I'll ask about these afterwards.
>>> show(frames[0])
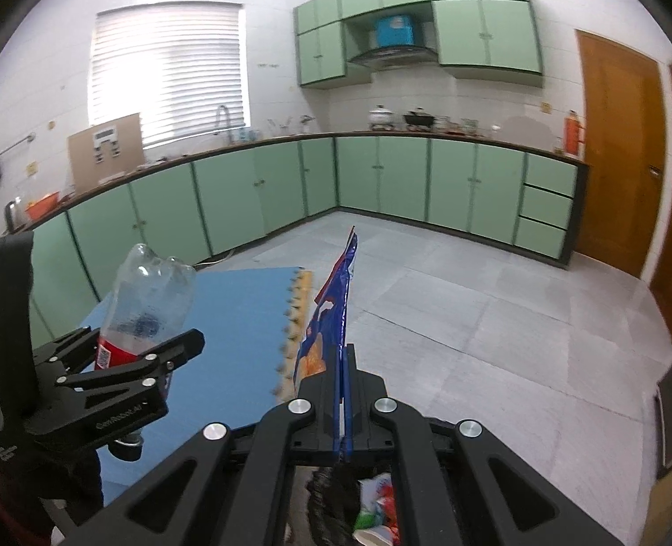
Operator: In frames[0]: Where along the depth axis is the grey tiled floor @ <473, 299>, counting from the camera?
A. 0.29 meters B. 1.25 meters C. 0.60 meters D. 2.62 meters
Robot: B. 1.25 meters
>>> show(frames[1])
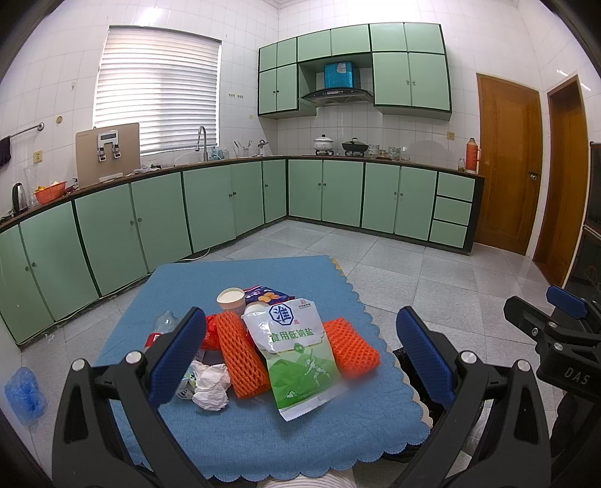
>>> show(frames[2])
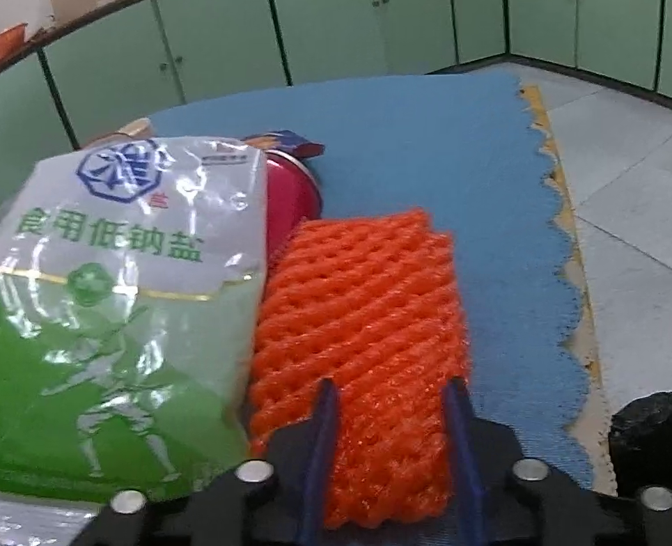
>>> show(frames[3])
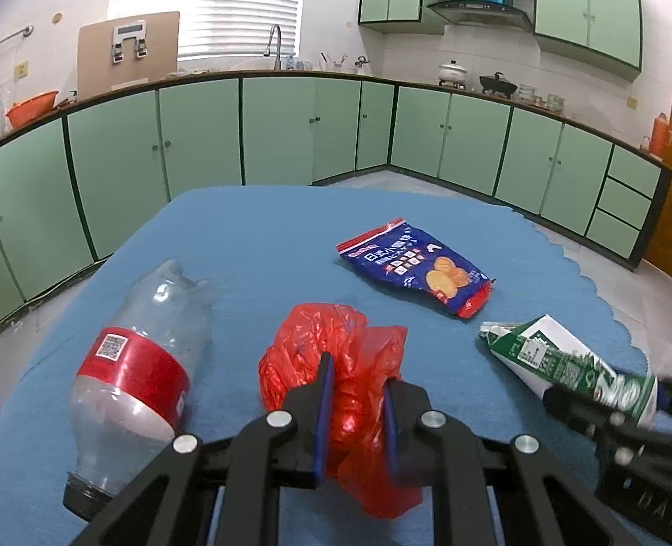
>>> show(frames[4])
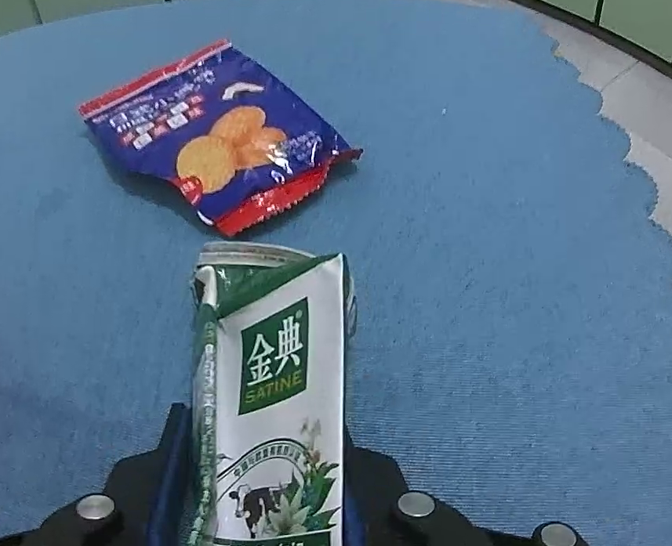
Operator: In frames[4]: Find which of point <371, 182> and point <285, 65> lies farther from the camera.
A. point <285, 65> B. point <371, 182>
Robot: A. point <285, 65>
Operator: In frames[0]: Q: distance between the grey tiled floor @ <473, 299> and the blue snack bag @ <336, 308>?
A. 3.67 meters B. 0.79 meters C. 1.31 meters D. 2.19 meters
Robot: C. 1.31 meters
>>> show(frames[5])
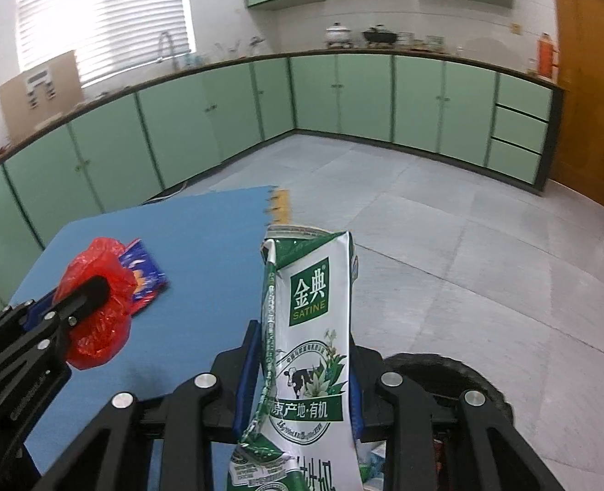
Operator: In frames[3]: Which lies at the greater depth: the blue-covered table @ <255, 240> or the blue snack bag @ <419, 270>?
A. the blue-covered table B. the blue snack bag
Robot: A. the blue-covered table
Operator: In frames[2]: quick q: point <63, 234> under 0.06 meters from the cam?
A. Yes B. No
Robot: B. No
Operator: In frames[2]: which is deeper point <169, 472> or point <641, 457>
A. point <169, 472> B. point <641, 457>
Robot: B. point <641, 457>
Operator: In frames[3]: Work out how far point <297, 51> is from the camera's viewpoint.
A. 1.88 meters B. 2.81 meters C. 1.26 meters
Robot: A. 1.88 meters
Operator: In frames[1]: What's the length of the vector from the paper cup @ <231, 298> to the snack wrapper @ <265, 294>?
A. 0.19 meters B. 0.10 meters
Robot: B. 0.10 meters
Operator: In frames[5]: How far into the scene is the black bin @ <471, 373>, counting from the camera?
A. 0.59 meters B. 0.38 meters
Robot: B. 0.38 meters
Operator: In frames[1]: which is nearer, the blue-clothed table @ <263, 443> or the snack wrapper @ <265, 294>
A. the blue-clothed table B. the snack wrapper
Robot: A. the blue-clothed table
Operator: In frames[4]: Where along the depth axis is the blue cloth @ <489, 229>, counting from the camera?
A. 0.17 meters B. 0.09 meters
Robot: A. 0.17 meters
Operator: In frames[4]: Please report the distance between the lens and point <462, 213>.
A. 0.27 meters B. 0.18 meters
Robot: B. 0.18 meters
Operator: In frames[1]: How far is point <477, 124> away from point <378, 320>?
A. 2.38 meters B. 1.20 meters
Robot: A. 2.38 meters
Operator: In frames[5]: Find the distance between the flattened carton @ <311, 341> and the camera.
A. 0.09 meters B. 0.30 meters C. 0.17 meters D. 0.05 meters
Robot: A. 0.09 meters
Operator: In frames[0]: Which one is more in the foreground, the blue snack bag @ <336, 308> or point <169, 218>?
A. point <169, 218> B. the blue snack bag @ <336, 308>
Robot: B. the blue snack bag @ <336, 308>
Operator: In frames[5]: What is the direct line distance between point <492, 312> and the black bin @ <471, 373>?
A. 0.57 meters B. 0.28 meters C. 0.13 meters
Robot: A. 0.57 meters
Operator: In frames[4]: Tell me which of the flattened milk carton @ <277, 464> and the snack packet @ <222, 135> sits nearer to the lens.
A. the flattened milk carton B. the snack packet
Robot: A. the flattened milk carton
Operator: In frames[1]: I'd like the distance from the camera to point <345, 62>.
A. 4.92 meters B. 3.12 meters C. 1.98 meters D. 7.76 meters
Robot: C. 1.98 meters
